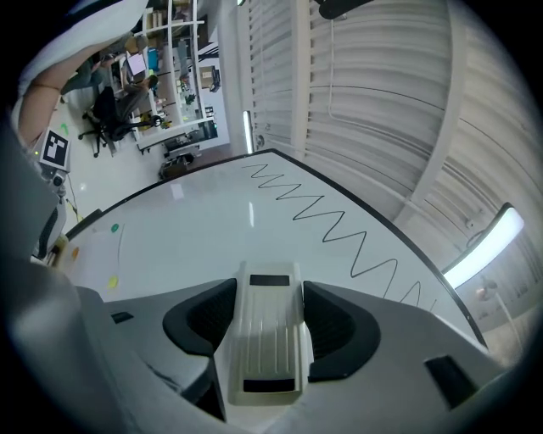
Q1. Of pixel (207,138) and the whiteboard near (204,228), which has the smaller depth?
A1. whiteboard near (204,228)

Q2. Of pixel (175,133) and pixel (311,243), which has the smaller depth?
A2. pixel (311,243)

Q3. Of pixel (369,134) and pixel (232,273), which has the smaller depth?
A3. pixel (232,273)

Q4. How far back from the lens is pixel (380,188) (centimeters)? Round it.
A4. 112

Q5. Say the depth of pixel (347,107). I need it in centimeters. Round it.
A5. 102

